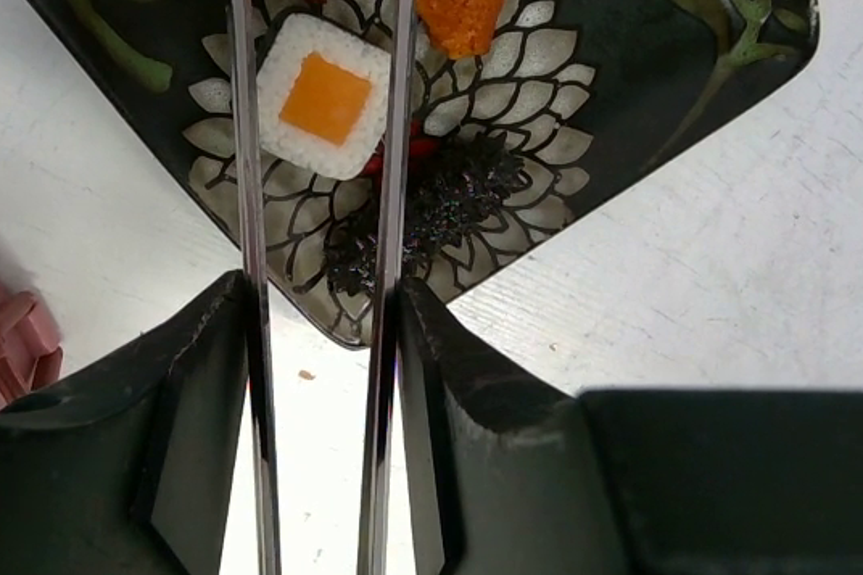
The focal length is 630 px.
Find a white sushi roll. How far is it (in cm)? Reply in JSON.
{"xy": [321, 79], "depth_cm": 17.7}
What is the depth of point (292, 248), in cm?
21.0
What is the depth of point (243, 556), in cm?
29.7
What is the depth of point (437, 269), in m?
0.222
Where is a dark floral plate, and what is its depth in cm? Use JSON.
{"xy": [660, 12], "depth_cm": 20.3}
